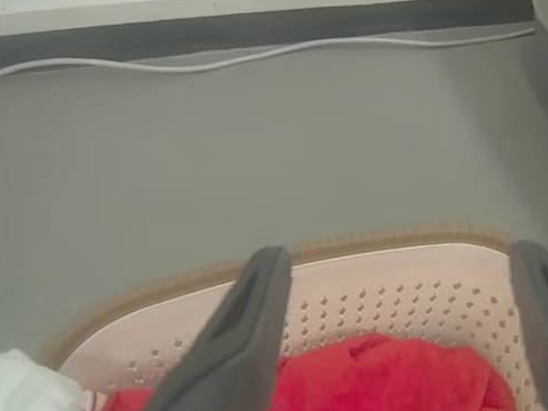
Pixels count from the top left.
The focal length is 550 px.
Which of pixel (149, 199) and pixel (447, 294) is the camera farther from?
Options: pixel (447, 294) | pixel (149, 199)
pixel (149, 199)
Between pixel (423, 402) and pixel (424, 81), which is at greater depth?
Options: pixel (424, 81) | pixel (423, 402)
pixel (424, 81)
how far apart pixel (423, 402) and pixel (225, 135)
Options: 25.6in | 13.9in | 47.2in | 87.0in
13.9in
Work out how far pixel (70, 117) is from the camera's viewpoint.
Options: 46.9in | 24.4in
24.4in
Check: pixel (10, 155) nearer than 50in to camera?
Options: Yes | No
Yes
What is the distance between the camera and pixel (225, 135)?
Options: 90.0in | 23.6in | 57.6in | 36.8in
23.6in
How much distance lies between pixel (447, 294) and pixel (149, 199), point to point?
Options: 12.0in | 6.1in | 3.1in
12.0in
